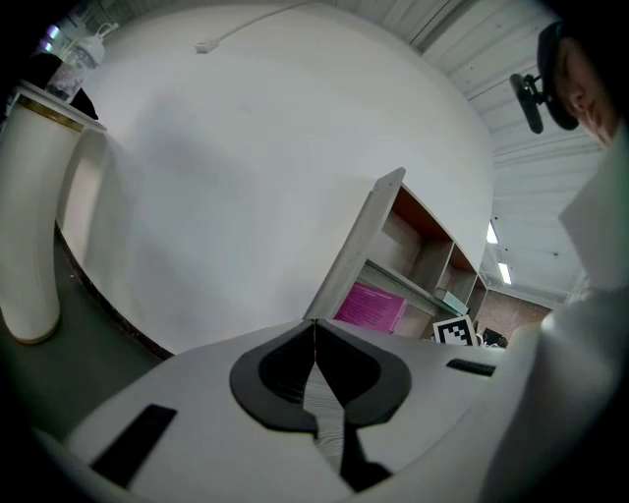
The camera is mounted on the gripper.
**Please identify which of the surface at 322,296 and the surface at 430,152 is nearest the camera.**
The surface at 322,296.

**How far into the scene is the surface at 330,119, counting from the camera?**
Roughly 40.8 centimetres.

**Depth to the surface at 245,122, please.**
Roughly 35.9 centimetres.

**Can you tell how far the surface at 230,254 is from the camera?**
Roughly 39.9 centimetres.

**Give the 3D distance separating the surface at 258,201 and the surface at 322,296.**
Roughly 33.2 centimetres.

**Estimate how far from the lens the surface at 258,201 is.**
Roughly 39.9 centimetres.

